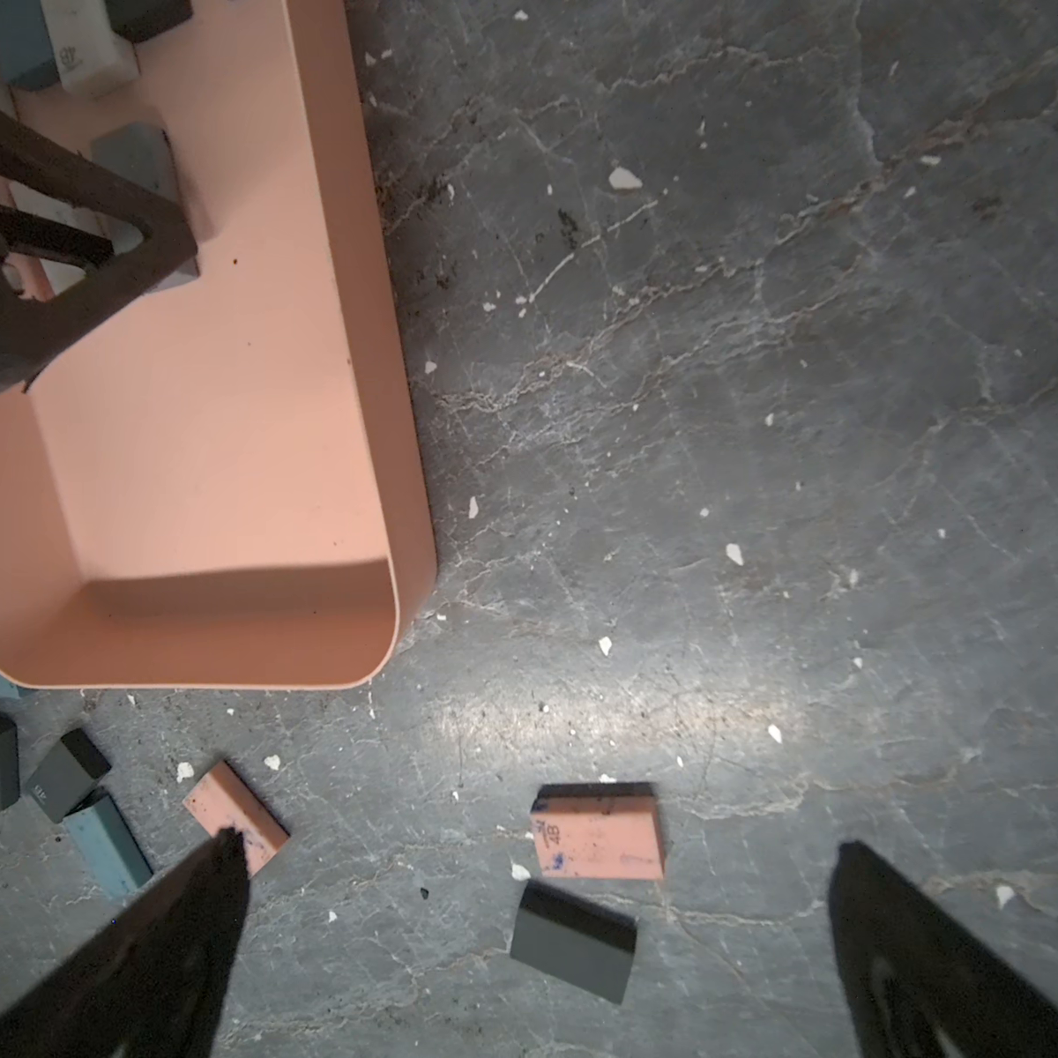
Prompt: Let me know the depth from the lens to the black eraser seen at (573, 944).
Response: 22.1 centimeters

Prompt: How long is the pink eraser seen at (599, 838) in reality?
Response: 4.6 centimeters

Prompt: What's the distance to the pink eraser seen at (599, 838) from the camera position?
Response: 20.7 centimeters

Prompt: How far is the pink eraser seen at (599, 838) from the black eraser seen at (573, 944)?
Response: 4.7 centimeters

